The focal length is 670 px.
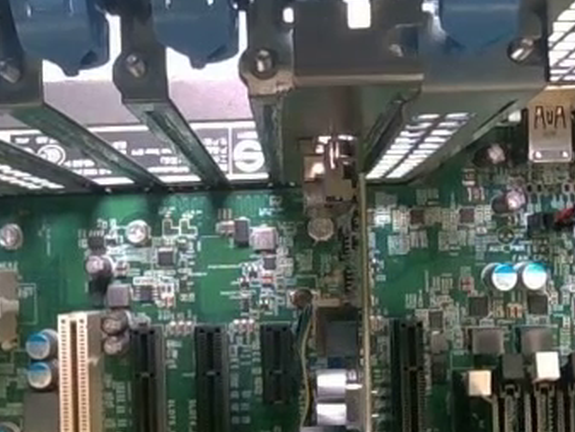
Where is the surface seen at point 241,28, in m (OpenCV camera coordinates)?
(-0.007, -0.029, 0.107)

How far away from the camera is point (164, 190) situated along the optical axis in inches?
8.56

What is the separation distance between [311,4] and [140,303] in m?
0.134

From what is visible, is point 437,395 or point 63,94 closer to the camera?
point 63,94

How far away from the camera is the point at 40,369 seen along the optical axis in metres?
0.206

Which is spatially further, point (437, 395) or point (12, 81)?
point (437, 395)

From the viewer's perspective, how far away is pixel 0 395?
0.212 m

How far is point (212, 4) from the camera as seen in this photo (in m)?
0.097

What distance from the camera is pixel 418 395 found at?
0.208 meters

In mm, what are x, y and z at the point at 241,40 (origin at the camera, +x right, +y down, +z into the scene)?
(-7, -28, 107)

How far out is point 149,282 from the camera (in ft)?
0.706

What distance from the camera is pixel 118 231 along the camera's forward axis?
0.217m

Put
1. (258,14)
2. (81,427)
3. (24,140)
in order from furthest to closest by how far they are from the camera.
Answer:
(81,427) → (24,140) → (258,14)

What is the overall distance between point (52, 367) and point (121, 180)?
6.3cm

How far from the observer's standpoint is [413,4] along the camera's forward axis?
0.104m

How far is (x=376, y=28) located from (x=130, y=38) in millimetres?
39

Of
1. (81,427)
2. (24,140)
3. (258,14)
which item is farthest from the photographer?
(81,427)

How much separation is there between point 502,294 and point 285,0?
0.140 metres

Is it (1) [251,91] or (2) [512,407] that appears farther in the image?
(2) [512,407]

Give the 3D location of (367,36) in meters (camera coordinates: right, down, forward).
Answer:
(0.012, -0.028, 0.107)

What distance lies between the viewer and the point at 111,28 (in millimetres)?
108

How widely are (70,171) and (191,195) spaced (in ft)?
0.150
